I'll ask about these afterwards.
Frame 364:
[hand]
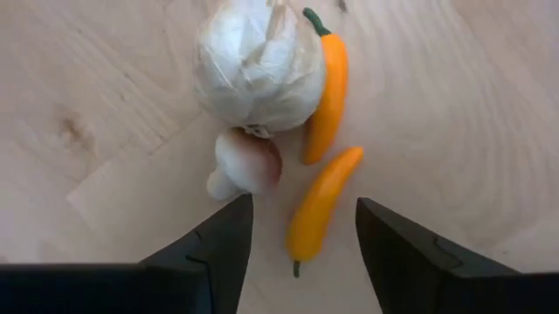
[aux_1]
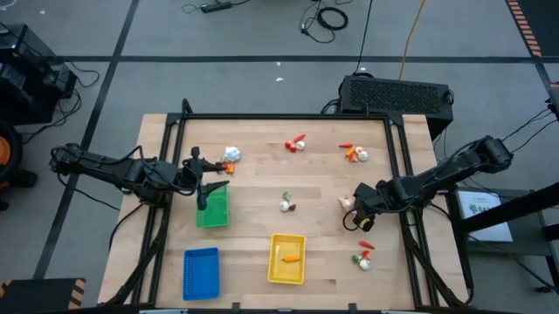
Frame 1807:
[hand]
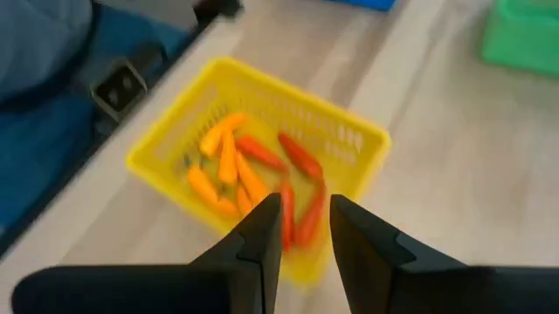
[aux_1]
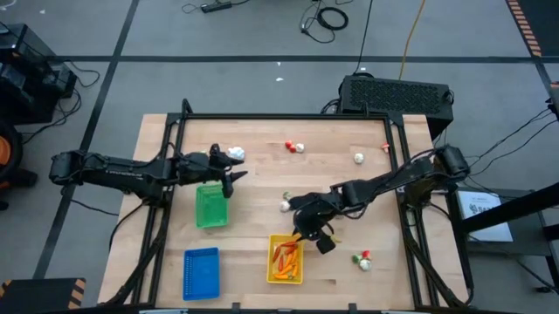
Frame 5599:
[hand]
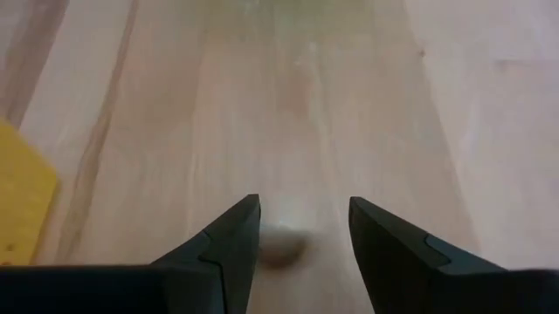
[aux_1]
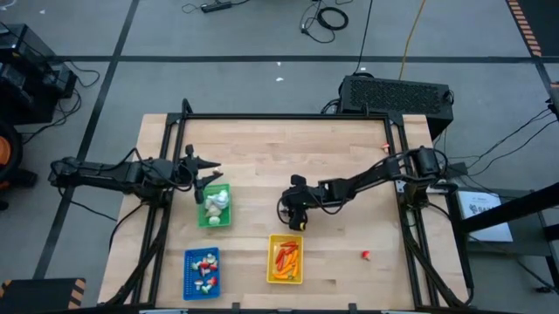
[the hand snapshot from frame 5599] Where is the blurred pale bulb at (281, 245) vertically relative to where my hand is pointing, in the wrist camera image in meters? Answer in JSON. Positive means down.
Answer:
{"down_m": 0.029}
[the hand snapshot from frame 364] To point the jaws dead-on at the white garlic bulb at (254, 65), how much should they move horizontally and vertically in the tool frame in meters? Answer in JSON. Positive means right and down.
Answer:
{"right_m": -0.018, "down_m": -0.052}
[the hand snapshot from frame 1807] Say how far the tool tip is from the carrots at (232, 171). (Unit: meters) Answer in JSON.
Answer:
{"estimate_m": 0.130}
